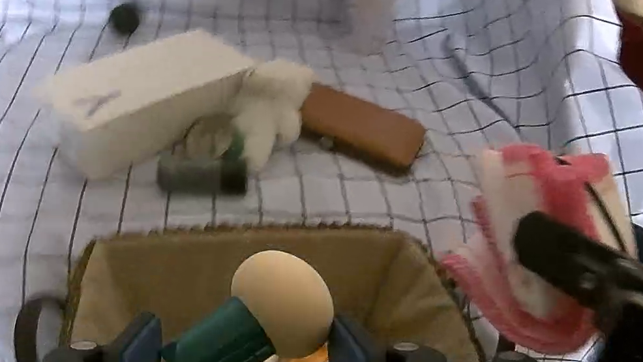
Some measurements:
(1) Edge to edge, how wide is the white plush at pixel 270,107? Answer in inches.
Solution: 2.4 in
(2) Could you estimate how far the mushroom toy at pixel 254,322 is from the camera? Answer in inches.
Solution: 5.4 in
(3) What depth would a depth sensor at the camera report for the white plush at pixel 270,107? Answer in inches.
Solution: 15.7 in
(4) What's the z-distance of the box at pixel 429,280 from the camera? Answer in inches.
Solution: 11.9 in
